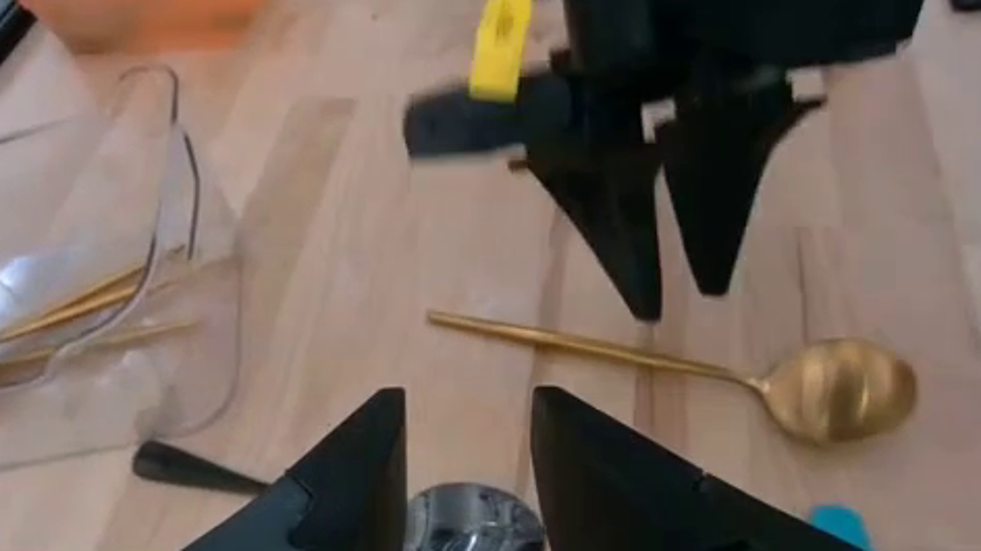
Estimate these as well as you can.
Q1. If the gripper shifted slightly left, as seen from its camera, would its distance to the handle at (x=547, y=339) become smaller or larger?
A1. larger

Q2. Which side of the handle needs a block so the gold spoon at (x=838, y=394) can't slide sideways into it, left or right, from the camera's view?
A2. right

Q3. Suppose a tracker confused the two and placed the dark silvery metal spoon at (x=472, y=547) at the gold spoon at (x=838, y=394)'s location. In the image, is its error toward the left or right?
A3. right

